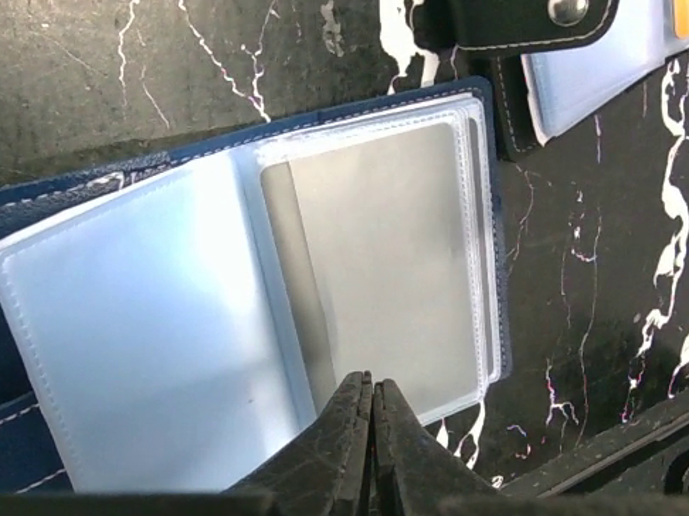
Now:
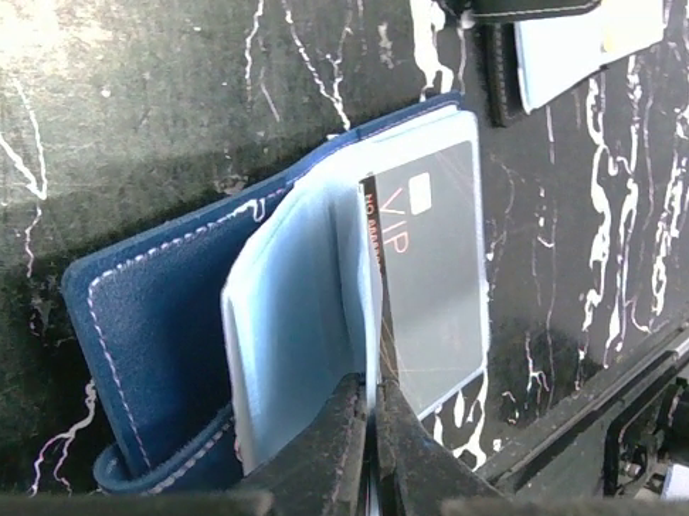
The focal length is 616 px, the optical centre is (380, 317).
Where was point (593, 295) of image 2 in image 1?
[656, 316]
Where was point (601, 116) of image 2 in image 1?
[684, 101]
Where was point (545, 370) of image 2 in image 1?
[574, 401]
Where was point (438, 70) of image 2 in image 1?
[416, 54]
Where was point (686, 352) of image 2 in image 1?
out of view
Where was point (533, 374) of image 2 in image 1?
[556, 406]
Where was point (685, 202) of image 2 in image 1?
out of view
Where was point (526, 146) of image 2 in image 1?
[557, 142]
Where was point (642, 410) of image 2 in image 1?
out of view
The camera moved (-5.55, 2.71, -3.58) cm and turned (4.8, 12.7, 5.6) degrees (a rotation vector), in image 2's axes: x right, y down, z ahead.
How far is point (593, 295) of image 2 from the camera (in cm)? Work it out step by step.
In image 1: (656, 316)
Lens distortion: small
Corrected for the turn = (656, 316) rotated by (-4.8, -12.7, -5.6) degrees = (506, 347)
Parallax in x = 506 - 593 = -87 px
Pixels from centre = 506 - 380 = 126 px
Depth = (focal length * move right - pixels from centre * move ahead) / parallax = (616 * (-5.55) - 126 * (-3.58)) / (-87) = (-3418.8 - (-451.08)) / (-87) = -2967.72 / (-87) = 34.1 cm
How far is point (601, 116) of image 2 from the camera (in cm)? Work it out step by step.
In image 1: (684, 101)
Lens distortion: small
Corrected for the turn = (684, 101) rotated by (-4.8, -12.7, -5.6) degrees = (506, 152)
Parallax in x = 506 - 601 = -95 px
Pixels from centre = 506 - 380 = 126 px
Depth = (focal length * move right - pixels from centre * move ahead) / parallax = (616 * (-5.55) - 126 * (-3.58)) / (-95) = (-3418.8 - (-451.08)) / (-95) = -2967.72 / (-95) = 31.2 cm
